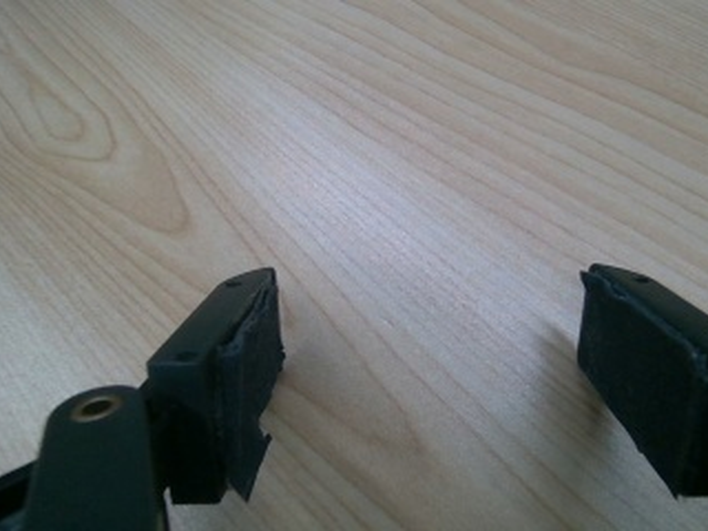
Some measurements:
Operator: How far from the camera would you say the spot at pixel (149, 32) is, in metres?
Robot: 0.172 m.
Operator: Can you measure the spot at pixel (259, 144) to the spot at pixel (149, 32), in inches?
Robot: 2.8 in.
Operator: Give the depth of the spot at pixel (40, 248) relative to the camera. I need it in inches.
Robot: 5.0 in.
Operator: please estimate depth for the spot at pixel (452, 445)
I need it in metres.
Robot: 0.095 m.
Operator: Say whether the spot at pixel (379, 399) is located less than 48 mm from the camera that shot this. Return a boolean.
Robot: False
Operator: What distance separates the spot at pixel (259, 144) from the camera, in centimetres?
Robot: 14.1 cm.
